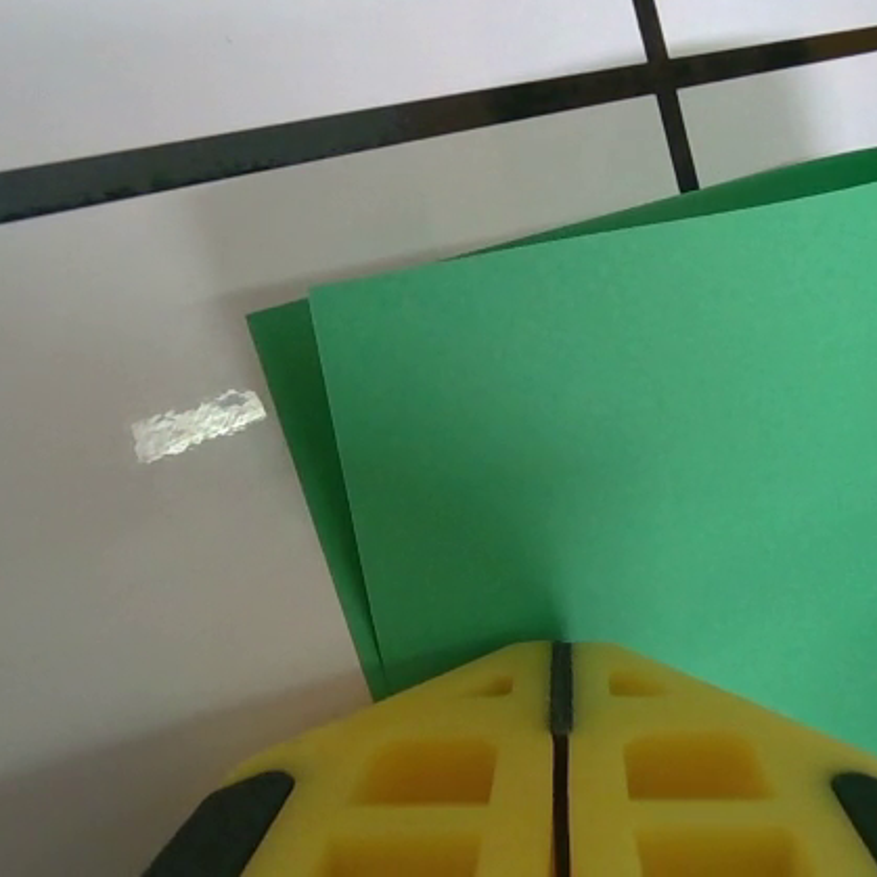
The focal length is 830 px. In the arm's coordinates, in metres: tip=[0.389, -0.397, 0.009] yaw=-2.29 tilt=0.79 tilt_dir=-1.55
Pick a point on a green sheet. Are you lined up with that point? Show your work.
Green sheet: at (658, 428)
Spot straight below the gripper: (543, 673)
Gap right in the image ≈ 0.010 m
Gap up in the image ≈ 0.028 m
Image right, in the arm's axes = (cos(yaw), sin(yaw)) = (cos(-2.29), sin(-2.29)) = (-0.659, -0.752)
Image up, in the arm's axes = (-sin(yaw), cos(yaw)) = (0.752, -0.659)
Move = gap right * image right + gap up * image up = 0.010 * (-0.659, -0.752) + 0.028 * (0.752, -0.659) = (0.014, -0.026) m
New position = tip + move = (0.389, -0.397) + (0.014, -0.026) = (0.403, -0.423) m
Distance to move = sqrt(0.014^2 + (-0.026)^2) = 0.030 m
Lined up (within 0.02 m)? 0.030 >= 0.02, so no
